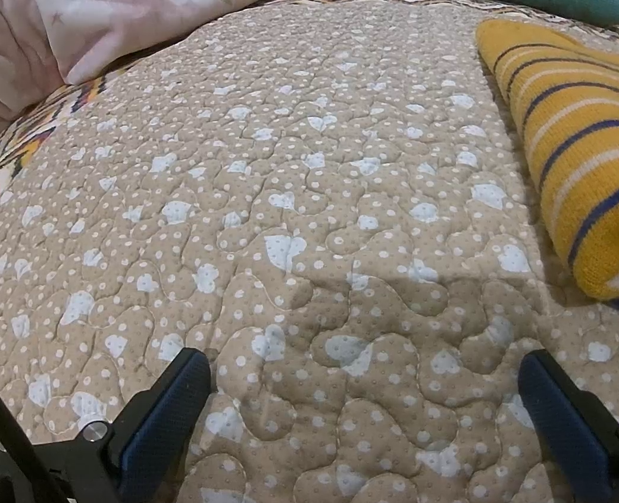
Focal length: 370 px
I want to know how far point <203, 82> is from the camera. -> 280 mm
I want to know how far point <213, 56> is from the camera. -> 331 mm
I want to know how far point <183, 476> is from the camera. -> 94 mm
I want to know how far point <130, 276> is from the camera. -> 148 mm
